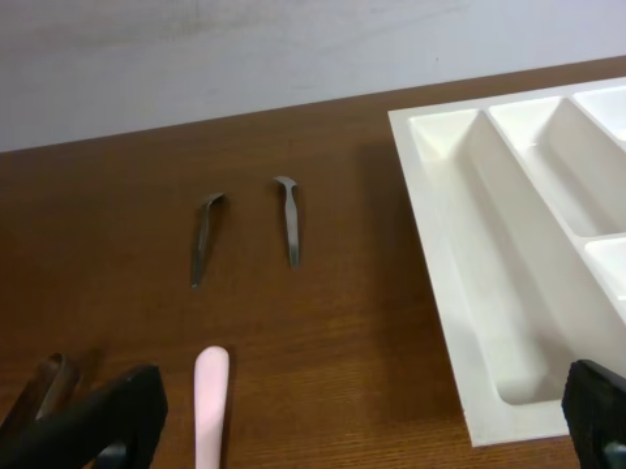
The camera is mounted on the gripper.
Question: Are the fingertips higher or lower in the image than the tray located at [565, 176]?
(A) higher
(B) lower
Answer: B

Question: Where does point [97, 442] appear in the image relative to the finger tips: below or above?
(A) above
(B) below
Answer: B

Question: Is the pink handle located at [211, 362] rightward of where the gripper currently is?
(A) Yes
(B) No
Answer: B

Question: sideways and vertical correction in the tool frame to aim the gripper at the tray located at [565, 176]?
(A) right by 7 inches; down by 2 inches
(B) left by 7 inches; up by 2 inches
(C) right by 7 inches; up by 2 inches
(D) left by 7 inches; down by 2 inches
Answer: A

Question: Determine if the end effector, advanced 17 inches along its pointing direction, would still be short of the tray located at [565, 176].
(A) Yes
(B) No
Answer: B

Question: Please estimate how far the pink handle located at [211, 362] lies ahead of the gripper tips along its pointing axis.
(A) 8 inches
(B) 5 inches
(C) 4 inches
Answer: B

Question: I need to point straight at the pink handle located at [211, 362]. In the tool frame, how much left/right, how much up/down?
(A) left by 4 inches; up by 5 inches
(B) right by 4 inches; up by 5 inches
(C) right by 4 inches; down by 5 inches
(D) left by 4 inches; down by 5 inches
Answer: D

